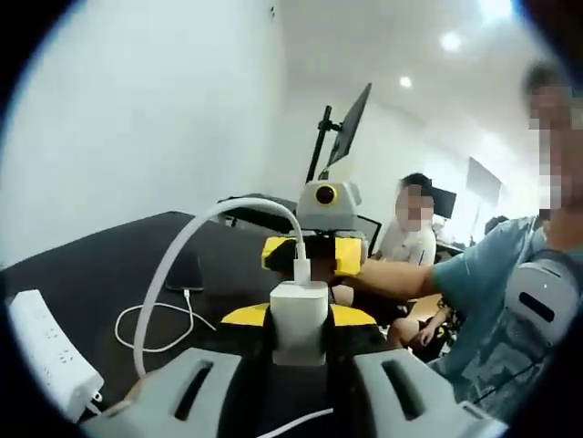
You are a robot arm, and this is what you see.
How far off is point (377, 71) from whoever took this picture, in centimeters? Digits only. 182.7
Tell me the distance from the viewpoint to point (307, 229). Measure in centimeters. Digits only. 23.7
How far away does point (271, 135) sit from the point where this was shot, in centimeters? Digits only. 205.4
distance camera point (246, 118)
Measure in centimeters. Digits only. 124.8
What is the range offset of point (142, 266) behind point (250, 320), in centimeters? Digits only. 23.0
